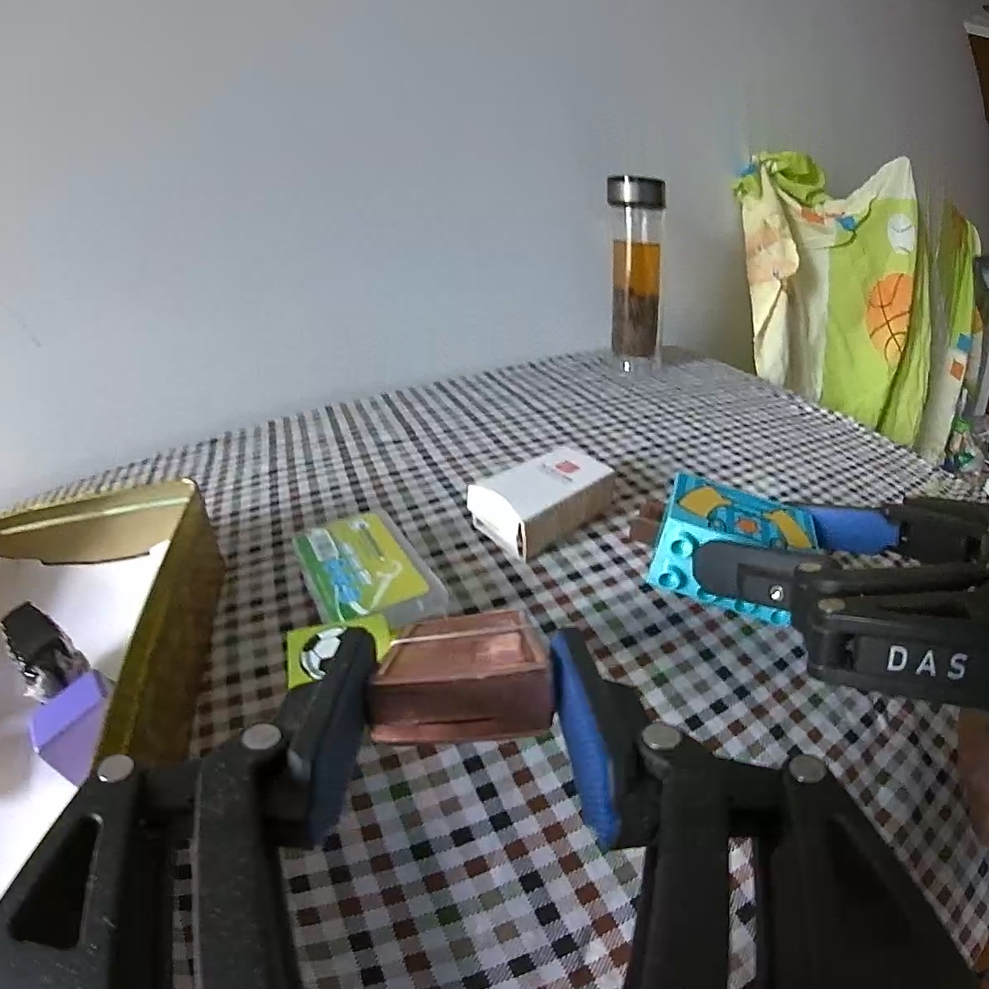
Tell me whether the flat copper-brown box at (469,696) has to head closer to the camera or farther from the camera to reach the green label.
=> farther
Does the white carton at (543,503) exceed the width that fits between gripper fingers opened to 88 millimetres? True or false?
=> false
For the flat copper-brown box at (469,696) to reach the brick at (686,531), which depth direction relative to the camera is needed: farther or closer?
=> farther
